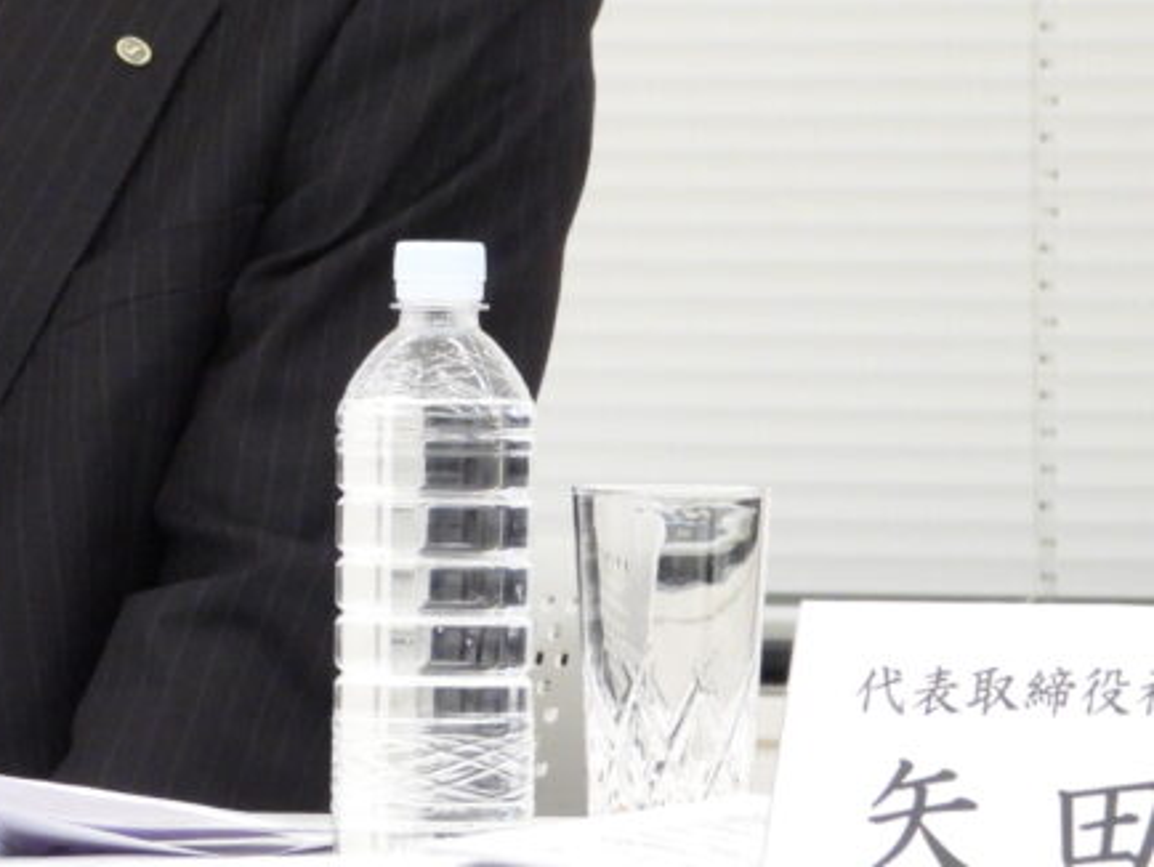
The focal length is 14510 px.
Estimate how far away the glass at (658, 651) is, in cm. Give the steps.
Edges: (669, 487), (669, 809)
True size ~ 10.9 cm
Size in pixels = 809 - 487 = 322 px
Distance = focal length * true size / size in pixels = 14510 * 10.9 / 322 = 491.2 cm
